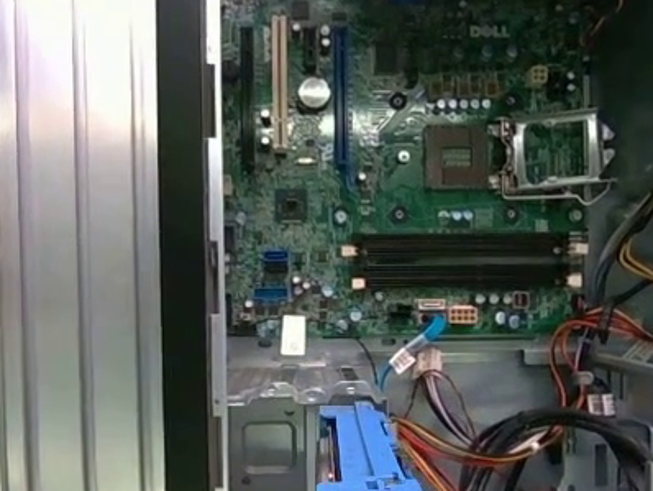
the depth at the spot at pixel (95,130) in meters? ~0.454 metres
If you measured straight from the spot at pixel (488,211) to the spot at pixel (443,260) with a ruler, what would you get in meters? ~0.045 metres
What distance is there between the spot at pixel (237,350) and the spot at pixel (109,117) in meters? ~0.184 metres
